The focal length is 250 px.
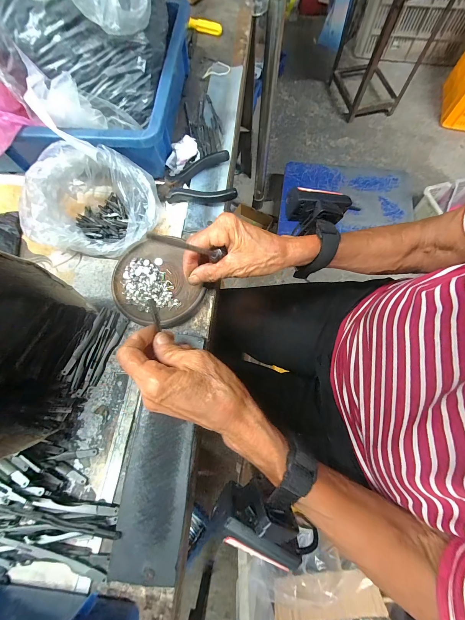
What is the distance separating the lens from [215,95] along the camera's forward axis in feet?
1.302

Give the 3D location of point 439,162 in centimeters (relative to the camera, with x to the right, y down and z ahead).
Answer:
(96.6, -68.8, 115.8)

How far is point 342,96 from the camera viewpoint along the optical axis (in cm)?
131.4

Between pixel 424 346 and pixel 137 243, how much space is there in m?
0.331

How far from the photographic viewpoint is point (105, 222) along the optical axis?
12.81 inches

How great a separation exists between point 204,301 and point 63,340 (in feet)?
0.526

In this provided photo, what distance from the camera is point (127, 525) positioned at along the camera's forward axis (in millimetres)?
221

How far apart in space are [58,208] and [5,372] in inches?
7.48

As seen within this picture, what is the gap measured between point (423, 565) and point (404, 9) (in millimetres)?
1998

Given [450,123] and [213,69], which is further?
[450,123]

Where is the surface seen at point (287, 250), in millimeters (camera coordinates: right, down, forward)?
(55, -60, 248)

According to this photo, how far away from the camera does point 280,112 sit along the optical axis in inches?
51.99

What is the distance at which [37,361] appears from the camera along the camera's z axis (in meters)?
0.259

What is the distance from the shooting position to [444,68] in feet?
4.345

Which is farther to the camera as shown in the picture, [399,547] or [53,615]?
[53,615]

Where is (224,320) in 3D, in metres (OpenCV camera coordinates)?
(-0.014, 0.019, 0.447)

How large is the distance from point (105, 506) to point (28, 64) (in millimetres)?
472

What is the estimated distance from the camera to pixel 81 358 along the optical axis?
26.4 centimetres

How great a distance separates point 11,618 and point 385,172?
1386 mm

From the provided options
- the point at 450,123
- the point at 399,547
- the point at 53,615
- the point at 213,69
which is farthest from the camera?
the point at 450,123

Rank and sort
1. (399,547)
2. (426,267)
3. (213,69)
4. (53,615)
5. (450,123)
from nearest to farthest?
(399,547) < (53,615) < (426,267) < (213,69) < (450,123)

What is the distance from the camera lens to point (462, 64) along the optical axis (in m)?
1.157

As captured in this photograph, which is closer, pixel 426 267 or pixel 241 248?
pixel 241 248
